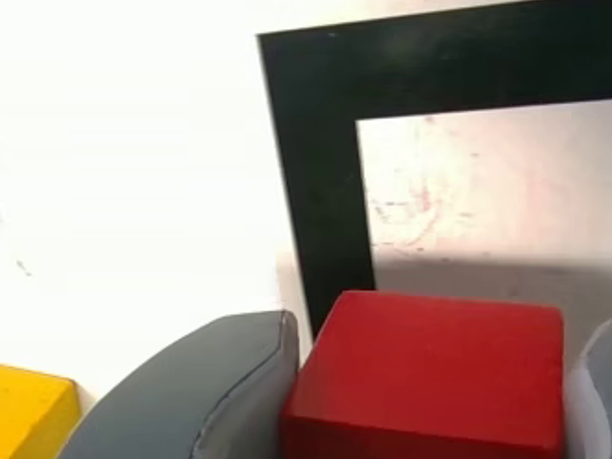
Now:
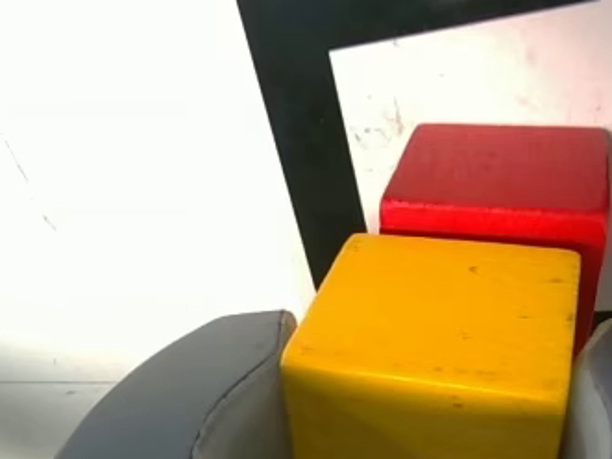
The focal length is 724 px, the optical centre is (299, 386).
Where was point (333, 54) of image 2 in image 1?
[361, 124]
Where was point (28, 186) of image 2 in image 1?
[3, 230]
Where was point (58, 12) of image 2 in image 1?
[55, 50]
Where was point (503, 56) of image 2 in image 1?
[543, 142]
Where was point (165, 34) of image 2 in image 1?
[176, 85]
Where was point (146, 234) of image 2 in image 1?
[133, 290]
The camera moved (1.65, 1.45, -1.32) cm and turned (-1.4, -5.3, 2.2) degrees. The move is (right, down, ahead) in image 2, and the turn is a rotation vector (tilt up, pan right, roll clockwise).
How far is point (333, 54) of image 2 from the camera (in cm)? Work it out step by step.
In image 1: (361, 124)
Lens distortion: small
Without the rotation = (361, 124) rotated by (1.4, 5.3, -2.2) degrees = (419, 97)
Disparity in x = 419 - 333 = 86 px
Pixels from centre = 419 - 299 = 120 px
Depth = (focal length * move right - pixels from centre * move ahead) / disparity = (724 * 1.65 - 120 * (-1.32)) / 86 = (1194.6 - (-158.4)) / 86 = 1353 / 86 = 15.7 cm
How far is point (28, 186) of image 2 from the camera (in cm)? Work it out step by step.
In image 1: (3, 230)
Lens distortion: small
Without the rotation = (3, 230) rotated by (1.4, 5.3, -2.2) degrees = (71, 227)
Disparity in x = 71 - 28 = 43 px
Pixels from centre = 71 - 299 = -228 px
Depth = (focal length * move right - pixels from centre * move ahead) / disparity = (724 * 1.65 - (-228) * (-1.32)) / 43 = (1194.6 - 300.96) / 43 = 893.64 / 43 = 20.8 cm
